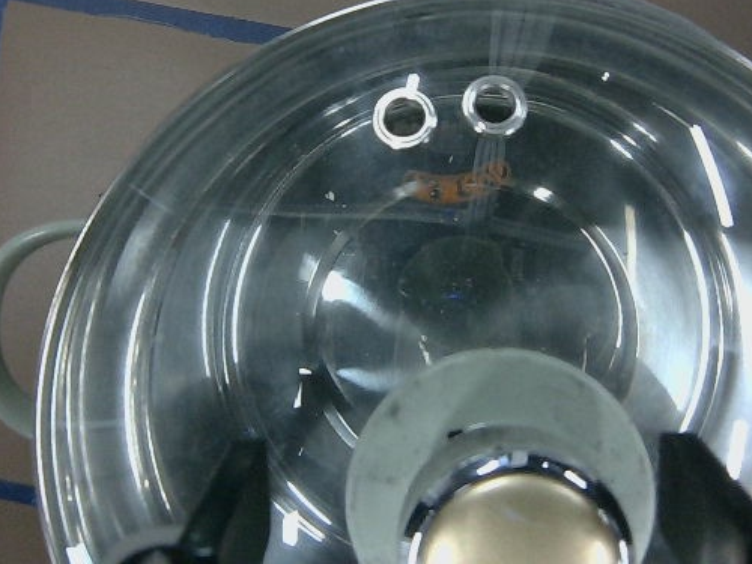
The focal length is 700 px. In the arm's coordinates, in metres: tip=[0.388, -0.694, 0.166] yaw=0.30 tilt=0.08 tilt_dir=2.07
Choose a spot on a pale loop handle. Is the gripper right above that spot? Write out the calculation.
Pale loop handle: pixel (2, 391)
Where the gripper would land: (459, 457)
Gap right in the image ≈ -0.131 m
Gap up in the image ≈ 0.006 m
Image right, in the arm's axes = (cos(yaw), sin(yaw)) = (cos(0.30), sin(0.30)) = (0.955, 0.296)
Image up, in the arm's axes = (-sin(yaw), cos(yaw)) = (-0.296, 0.955)
Move = gap right × image right + gap up × image up = -0.131 × (0.955, 0.296) + 0.006 × (-0.296, 0.955) = (-0.127, -0.033) m
New position = tip + move = (0.388, -0.694) + (-0.127, -0.033) = (0.261, -0.727) m
Distance to move = √((-0.127)² + (-0.033)²) = 0.131 m
Lined up (within 0.02 m)? 0.131 ≥ 0.02, so no
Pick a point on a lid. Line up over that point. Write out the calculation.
Lid: pixel (429, 188)
Where the gripper would land: (459, 457)
Gap right in the image ≈ -0.006 m
Gap up in the image ≈ 0.063 m
Image right, in the arm's axes = (cos(yaw), sin(yaw)) = (cos(0.30), sin(0.30)) = (0.955, 0.296)
Image up, in the arm's axes = (-sin(yaw), cos(yaw)) = (-0.296, 0.955)
Move = gap right × image right + gap up × image up = -0.006 × (0.955, 0.296) + 0.063 × (-0.296, 0.955) = (-0.024, 0.058) m
New position = tip + move = (0.388, -0.694) + (-0.024, 0.058) = (0.364, -0.636) m
Distance to move = √((-0.024)² + 0.058²) = 0.063 m
Lined up before moving (within 0.02 m)? 0.063 ≥ 0.02, so no
